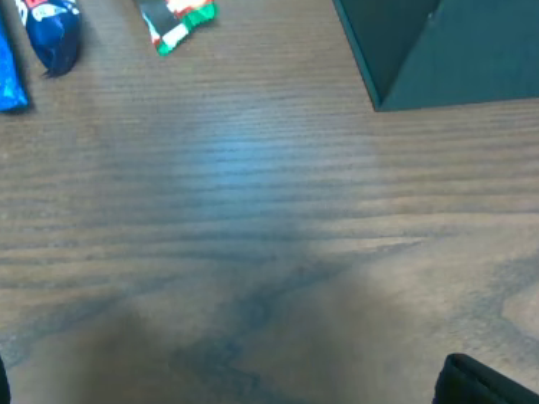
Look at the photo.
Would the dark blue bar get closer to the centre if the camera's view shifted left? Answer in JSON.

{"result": "yes"}

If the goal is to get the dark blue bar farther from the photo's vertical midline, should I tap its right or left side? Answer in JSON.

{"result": "right"}

